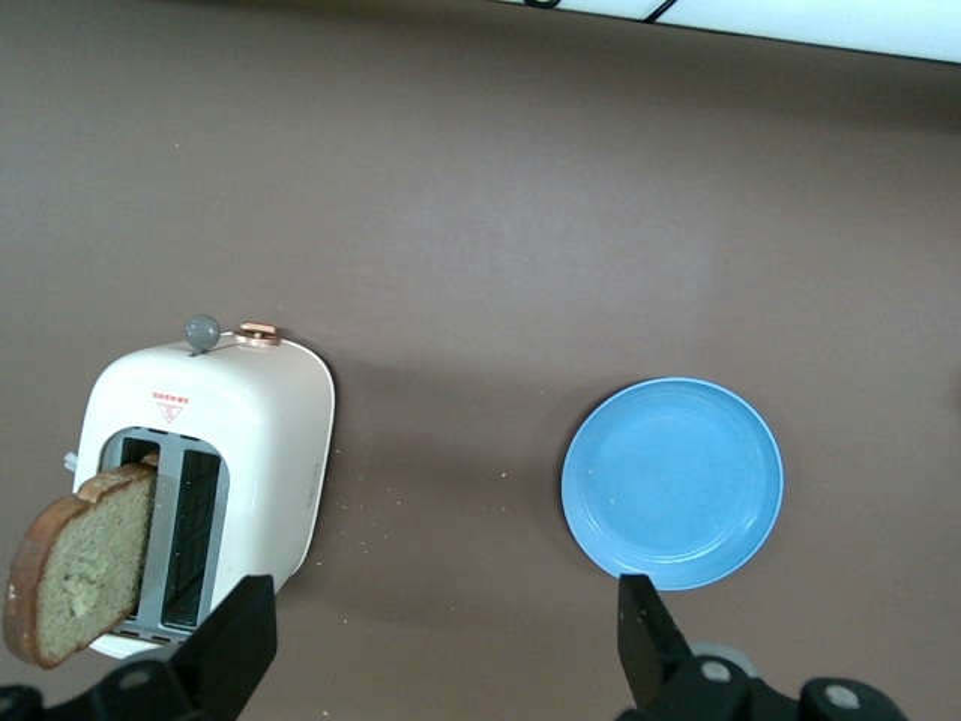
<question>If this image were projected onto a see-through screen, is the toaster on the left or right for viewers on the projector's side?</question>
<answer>left</answer>
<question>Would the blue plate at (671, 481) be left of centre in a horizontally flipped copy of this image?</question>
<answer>yes</answer>
